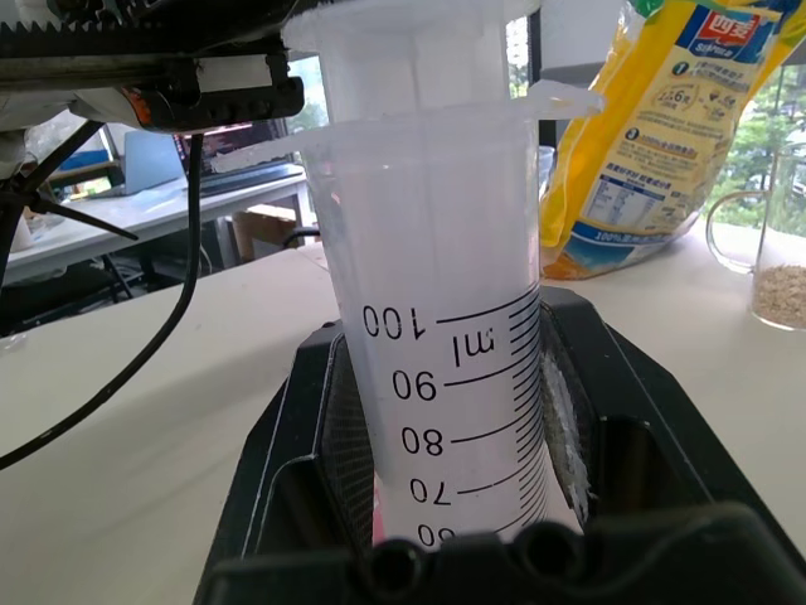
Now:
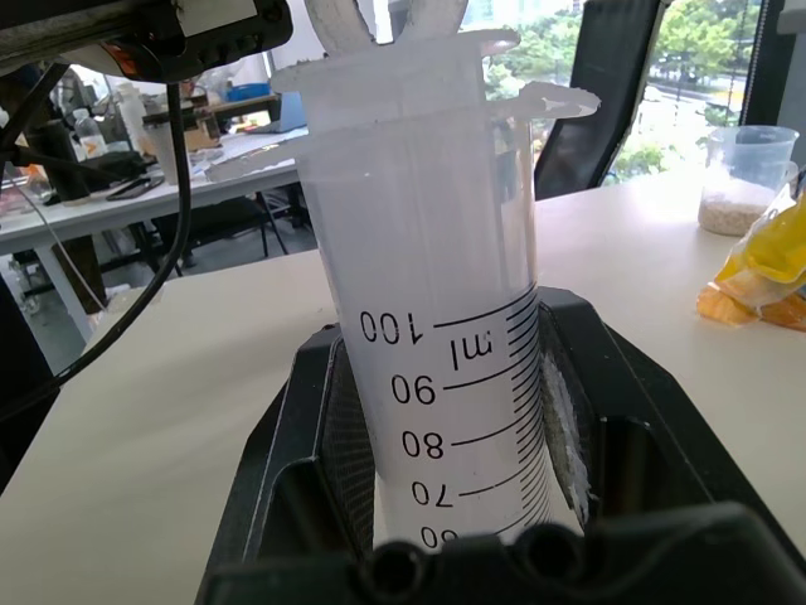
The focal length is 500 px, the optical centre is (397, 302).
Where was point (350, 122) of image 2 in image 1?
moved
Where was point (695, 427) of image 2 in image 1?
on the gripper
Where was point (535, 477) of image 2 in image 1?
on the gripper
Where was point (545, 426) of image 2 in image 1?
on the gripper
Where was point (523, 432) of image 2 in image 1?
on the gripper
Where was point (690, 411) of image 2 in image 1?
on the gripper
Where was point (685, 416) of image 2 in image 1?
on the gripper
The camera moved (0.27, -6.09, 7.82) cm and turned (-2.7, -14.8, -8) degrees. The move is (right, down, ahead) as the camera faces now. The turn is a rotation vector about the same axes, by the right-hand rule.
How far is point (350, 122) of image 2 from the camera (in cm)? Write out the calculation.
Same point in image 1: it moved, so can't triangulate
Estimated depth: about 6.7 cm
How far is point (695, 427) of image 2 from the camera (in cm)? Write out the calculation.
Same point in image 1: it moves with the camera, so can't triangulate
Estimated depth: about 6.2 cm
